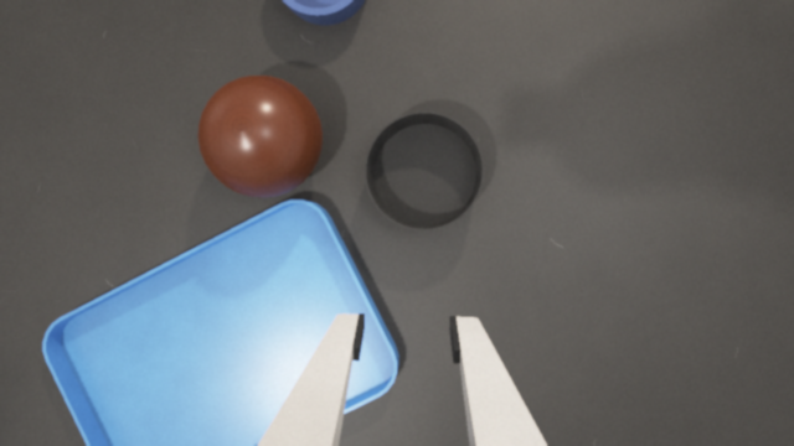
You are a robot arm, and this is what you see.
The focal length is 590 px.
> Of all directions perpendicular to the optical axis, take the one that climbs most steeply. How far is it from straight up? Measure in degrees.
86
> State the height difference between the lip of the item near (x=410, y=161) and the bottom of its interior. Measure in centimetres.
2.5
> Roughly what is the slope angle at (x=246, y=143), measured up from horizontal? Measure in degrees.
12
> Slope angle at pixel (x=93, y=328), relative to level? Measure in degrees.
0
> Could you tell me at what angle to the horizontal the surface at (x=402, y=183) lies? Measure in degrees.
0
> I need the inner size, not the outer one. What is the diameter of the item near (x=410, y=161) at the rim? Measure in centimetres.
6.3
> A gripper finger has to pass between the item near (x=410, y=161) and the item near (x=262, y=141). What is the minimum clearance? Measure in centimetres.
2.5
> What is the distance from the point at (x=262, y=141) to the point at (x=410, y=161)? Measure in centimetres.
9.3
